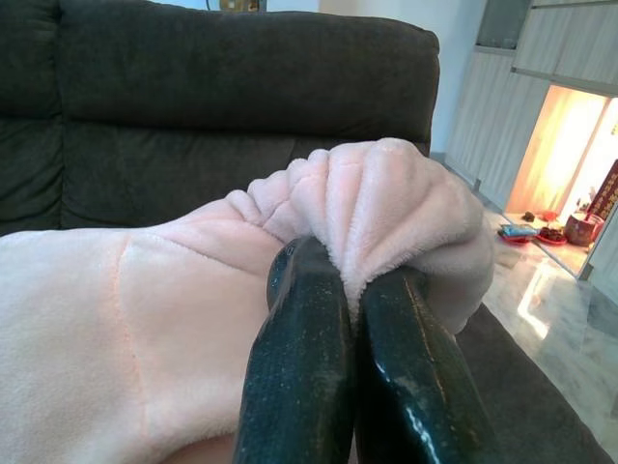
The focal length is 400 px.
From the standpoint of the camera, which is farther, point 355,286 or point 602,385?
point 602,385

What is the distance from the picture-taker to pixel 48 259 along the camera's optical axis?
0.097m

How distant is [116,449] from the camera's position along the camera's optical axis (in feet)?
0.233

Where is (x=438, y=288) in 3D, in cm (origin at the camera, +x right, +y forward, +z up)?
(3.3, 10.0, -1.6)

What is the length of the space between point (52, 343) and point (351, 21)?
74.6cm

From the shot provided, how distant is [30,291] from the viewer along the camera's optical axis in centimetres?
8.9

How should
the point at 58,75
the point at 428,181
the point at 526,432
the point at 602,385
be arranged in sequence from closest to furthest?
the point at 428,181 → the point at 526,432 → the point at 58,75 → the point at 602,385

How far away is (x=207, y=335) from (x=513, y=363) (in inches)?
20.84

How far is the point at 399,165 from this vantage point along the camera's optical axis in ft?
0.308

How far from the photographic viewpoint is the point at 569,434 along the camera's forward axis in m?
0.425

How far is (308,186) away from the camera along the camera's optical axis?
0.316 ft

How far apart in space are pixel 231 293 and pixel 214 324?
0.011m

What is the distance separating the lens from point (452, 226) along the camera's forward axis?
91 millimetres

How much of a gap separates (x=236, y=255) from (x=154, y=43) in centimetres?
67.5

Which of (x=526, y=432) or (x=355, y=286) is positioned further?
(x=526, y=432)

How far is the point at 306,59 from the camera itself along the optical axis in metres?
0.679

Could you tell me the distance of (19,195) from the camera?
0.702m

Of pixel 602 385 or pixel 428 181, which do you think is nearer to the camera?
pixel 428 181

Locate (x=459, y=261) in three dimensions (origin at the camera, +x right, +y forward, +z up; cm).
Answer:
(3.6, 9.5, -0.8)

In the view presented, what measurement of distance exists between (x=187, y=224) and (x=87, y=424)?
64 millimetres

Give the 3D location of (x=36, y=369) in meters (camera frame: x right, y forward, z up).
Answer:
(-0.055, 0.078, -0.028)

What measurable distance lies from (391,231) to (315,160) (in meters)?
0.034

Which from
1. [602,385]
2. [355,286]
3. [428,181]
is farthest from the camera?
[602,385]
